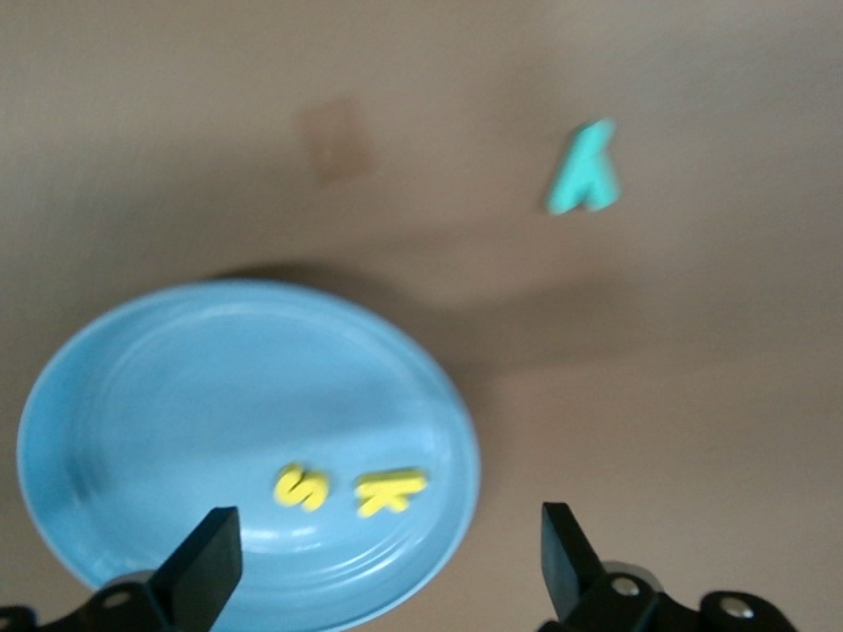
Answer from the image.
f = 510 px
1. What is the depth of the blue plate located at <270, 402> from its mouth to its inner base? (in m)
0.020
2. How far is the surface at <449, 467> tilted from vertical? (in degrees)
51
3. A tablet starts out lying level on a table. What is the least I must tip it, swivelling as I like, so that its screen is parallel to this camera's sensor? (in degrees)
22
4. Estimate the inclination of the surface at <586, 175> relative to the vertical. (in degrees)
84
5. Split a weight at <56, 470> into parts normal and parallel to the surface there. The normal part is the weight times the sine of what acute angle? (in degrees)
53
